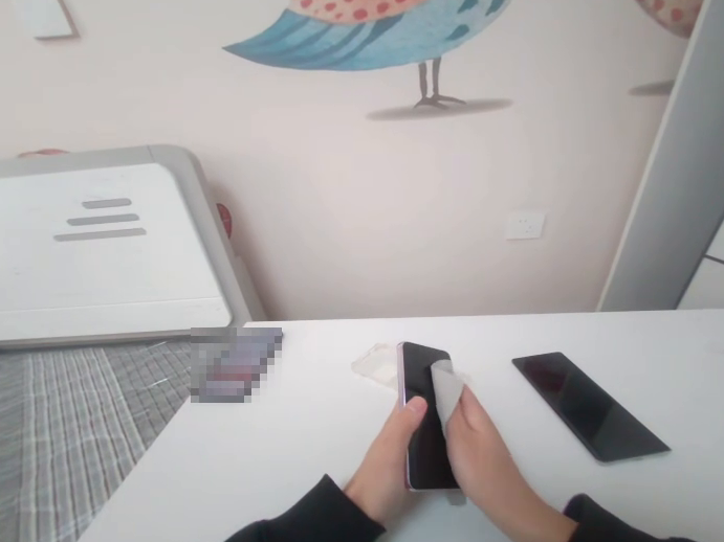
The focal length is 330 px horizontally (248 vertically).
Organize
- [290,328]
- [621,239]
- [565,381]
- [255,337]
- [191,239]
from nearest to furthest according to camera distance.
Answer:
1. [565,381]
2. [255,337]
3. [290,328]
4. [191,239]
5. [621,239]

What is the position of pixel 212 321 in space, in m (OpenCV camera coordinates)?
(-0.368, 0.164, 0.822)

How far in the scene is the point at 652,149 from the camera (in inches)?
28.74

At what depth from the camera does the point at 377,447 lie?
0.254 m

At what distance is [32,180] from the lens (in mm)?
739

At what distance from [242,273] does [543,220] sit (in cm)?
80.4

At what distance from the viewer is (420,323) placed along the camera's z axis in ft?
1.873

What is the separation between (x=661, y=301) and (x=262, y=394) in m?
0.942

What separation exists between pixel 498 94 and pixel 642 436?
2.637 feet

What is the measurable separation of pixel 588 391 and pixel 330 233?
711mm

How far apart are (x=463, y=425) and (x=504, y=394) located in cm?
15.8

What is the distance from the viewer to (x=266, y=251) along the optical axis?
940 mm

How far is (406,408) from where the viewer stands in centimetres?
26.9

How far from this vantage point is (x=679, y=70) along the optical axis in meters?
0.646

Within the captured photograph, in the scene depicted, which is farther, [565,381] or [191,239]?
[191,239]

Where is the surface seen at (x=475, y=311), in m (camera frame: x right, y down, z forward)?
(0.357, 0.169, 1.051)

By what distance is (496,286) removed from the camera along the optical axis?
101.0cm

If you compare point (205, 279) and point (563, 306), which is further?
point (563, 306)

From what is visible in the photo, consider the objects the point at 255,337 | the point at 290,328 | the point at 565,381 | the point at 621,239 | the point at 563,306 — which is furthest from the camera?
the point at 563,306

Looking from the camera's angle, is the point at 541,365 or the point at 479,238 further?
the point at 479,238

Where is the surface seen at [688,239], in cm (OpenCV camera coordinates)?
(70.2, -9.1, 71.2)

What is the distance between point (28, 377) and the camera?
80.3cm

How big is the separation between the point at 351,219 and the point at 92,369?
79.4 centimetres
